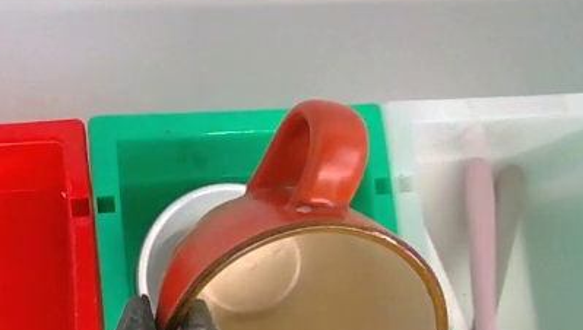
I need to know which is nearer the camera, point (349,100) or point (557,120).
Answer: Pretty sure it's point (557,120).
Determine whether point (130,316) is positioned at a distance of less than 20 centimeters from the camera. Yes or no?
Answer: yes
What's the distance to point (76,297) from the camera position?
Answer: Its depth is about 22.0 centimeters.
